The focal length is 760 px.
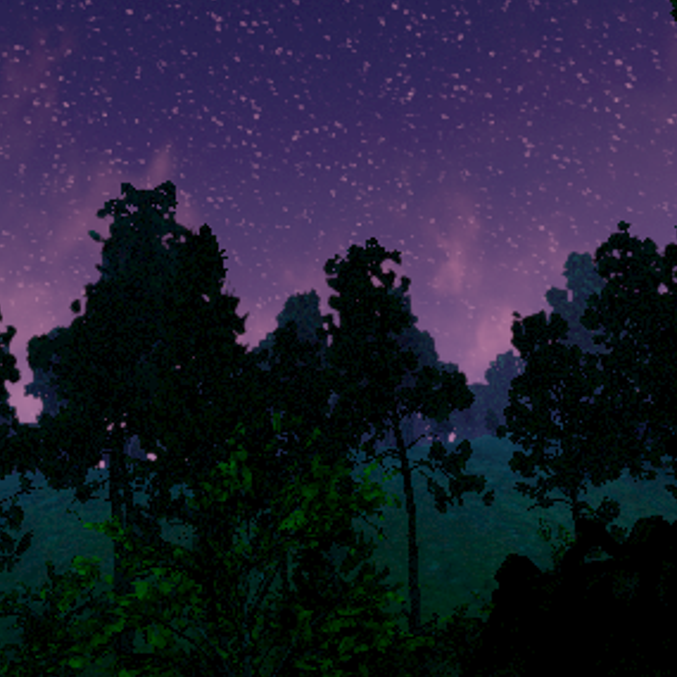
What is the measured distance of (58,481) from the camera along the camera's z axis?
54353mm

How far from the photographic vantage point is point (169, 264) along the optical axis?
66693 millimetres

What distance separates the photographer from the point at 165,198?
70.2 meters

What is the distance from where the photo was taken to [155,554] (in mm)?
21209

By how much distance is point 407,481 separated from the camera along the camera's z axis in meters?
54.8

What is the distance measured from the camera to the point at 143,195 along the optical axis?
70036 millimetres

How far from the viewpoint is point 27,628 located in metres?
36.7

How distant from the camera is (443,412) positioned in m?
55.2
